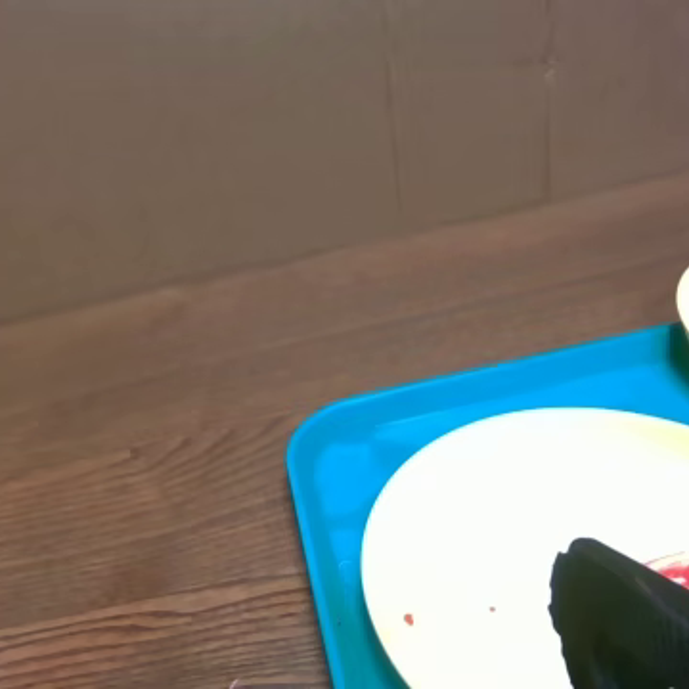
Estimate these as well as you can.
tool tip to the tray at (333, 479), distance please Answer: Roughly 24.5 cm.
